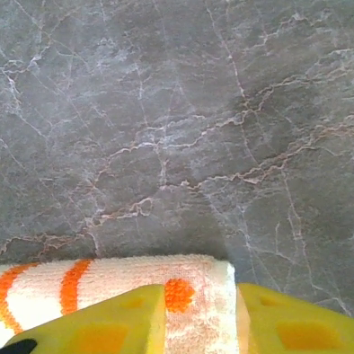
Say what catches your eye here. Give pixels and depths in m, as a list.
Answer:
- towel (43, 301): 0.123 m

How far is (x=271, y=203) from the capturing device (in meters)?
0.111

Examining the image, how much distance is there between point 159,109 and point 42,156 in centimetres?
4.7

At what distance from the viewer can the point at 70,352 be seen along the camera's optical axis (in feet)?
0.212

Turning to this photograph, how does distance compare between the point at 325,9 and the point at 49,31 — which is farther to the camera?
the point at 49,31

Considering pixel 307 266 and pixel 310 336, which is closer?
pixel 310 336

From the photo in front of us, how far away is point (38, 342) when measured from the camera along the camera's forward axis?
66 mm

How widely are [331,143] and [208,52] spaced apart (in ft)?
0.154

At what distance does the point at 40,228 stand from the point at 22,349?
0.248 ft

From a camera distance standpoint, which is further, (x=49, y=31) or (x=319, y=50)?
(x=49, y=31)

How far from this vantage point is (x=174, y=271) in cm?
11.5

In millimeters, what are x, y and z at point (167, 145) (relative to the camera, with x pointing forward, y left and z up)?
(116, 3, 10)

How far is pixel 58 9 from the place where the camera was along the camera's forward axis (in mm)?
118

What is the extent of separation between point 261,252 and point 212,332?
30mm

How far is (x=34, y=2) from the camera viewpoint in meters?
0.119

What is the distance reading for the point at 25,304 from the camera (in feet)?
0.410

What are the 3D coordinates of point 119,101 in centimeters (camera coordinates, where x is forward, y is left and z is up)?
(11.8, 1.9, 2.5)

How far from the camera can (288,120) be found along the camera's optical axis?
105 mm
